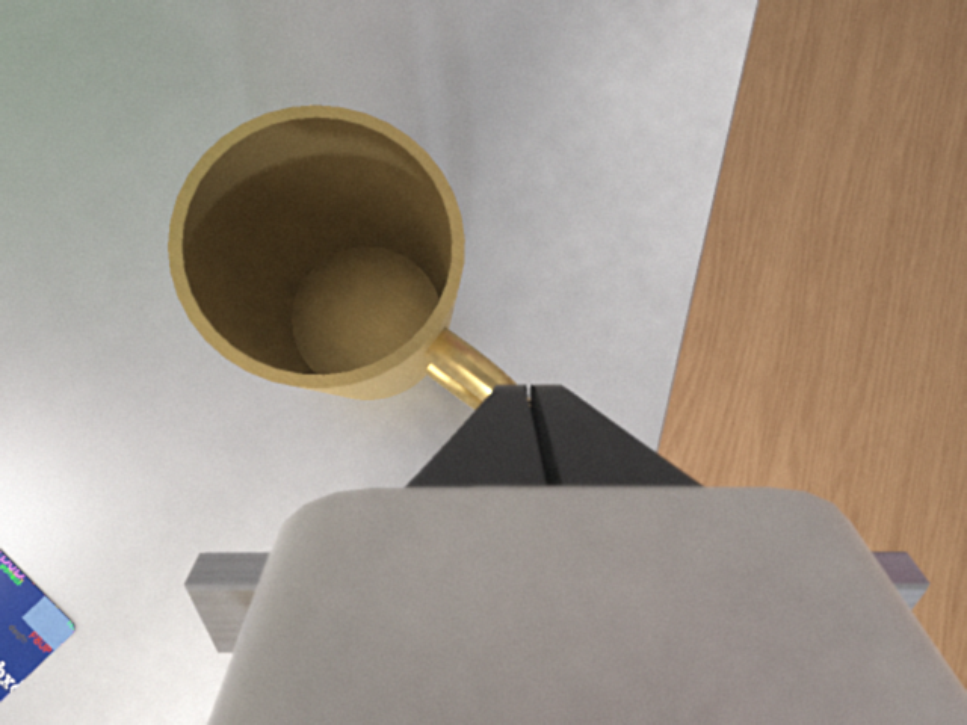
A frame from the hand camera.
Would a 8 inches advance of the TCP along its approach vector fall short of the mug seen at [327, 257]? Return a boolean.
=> False
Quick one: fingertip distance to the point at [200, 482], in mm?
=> Approximately 160 millimetres.
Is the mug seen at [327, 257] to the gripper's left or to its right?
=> Left.
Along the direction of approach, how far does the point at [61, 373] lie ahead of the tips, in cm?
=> Approximately 8.0 centimetres.
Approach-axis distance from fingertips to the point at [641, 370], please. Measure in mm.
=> Approximately 99 millimetres.
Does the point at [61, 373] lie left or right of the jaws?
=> Left.
